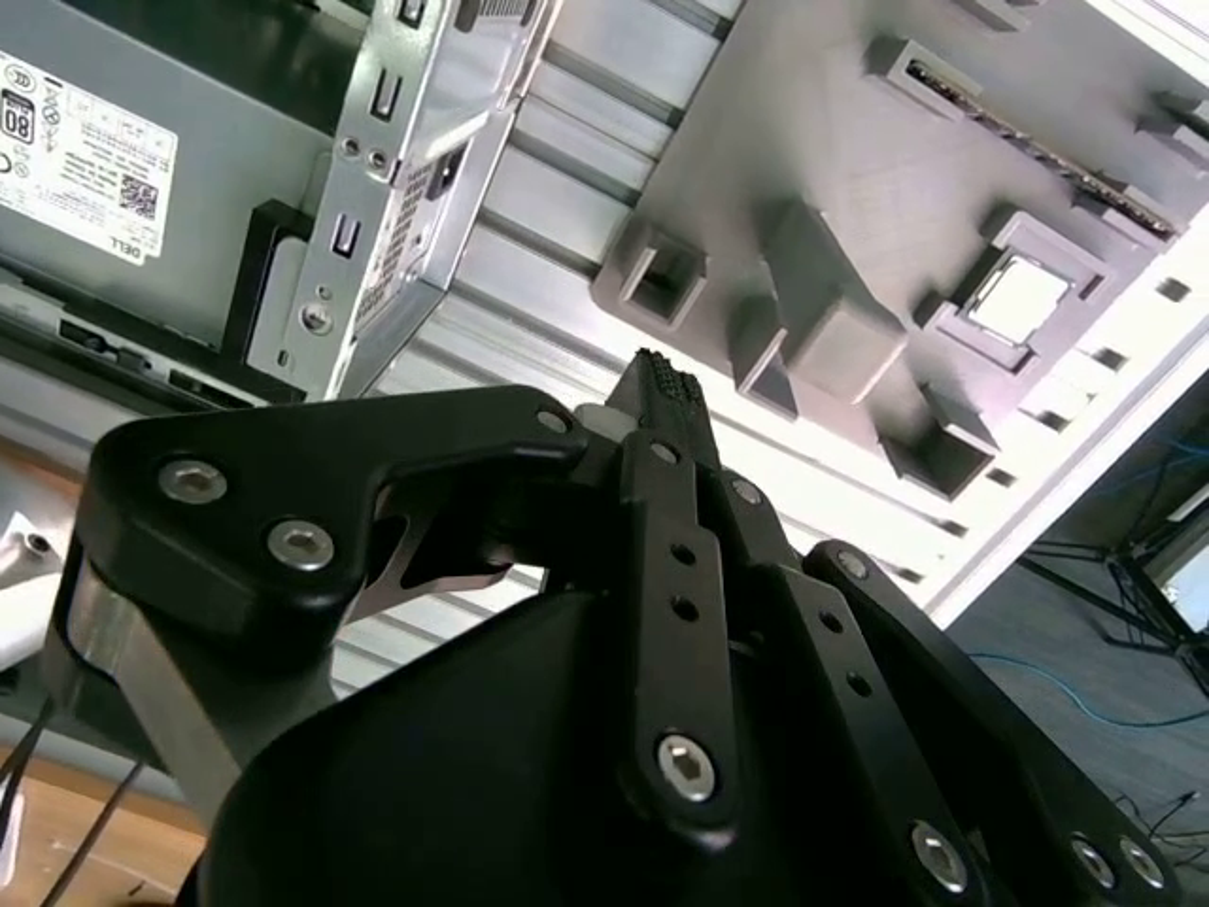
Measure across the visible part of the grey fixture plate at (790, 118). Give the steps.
Actual size ≈ 21.6 cm
Edge pixels: (703, 82), (1109, 303)
Size in pixels = sqrt((1109 - 703)^2 + (303 - 82)^2) = 462 px
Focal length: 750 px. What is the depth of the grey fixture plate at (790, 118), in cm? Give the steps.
Depth = focal length * actual size / size in pixels = 750 * 21.6 / 462 = 35.1 cm
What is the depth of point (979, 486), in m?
0.41
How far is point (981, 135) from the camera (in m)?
0.32
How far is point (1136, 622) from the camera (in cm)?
116.6
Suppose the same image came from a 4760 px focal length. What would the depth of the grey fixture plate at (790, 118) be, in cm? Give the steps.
Depth = focal length * actual size / size in pixels = 4760 * 21.6 / 462 = 222.5 cm
